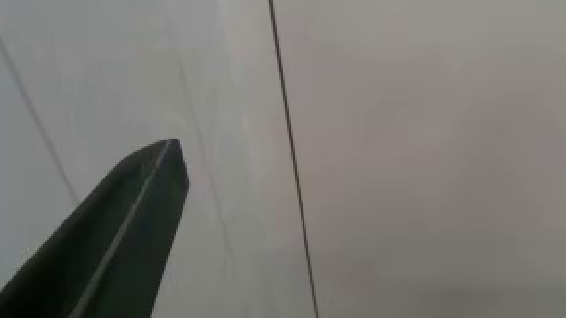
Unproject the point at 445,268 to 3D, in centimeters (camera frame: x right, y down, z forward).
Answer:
(14.9, 10.0, 56.3)

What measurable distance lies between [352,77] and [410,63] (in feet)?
0.14

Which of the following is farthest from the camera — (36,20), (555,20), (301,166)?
(301,166)

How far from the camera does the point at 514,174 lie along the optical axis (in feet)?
1.56

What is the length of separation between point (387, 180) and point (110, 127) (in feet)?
0.91

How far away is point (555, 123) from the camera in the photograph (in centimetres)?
43.8

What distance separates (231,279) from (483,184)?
0.21 metres

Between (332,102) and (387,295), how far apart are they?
0.770 feet

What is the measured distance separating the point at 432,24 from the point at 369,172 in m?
0.14

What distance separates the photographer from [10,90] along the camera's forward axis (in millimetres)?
210

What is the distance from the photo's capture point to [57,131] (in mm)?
234

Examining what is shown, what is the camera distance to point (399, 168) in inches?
19.27

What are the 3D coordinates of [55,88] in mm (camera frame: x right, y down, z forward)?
(-76, -24, 232)

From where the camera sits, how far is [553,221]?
1.659 feet

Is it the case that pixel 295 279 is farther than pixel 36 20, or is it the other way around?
pixel 295 279

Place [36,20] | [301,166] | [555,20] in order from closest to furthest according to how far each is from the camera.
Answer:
[36,20], [555,20], [301,166]

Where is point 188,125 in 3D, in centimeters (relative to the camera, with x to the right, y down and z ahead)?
(-5.0, -1.8, 36.1)

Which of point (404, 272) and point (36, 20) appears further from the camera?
point (404, 272)

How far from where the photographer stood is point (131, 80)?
0.29 meters

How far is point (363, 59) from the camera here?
429 mm

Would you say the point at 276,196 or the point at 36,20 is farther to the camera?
the point at 276,196

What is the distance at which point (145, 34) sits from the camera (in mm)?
300

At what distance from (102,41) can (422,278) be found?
406 millimetres
